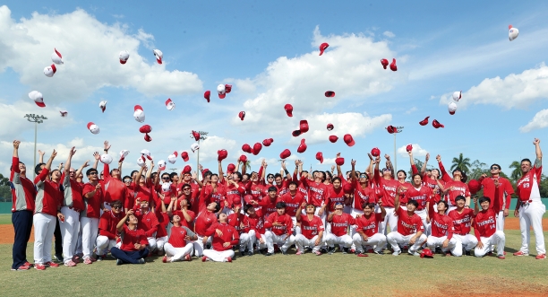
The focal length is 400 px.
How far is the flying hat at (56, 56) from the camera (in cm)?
910.9
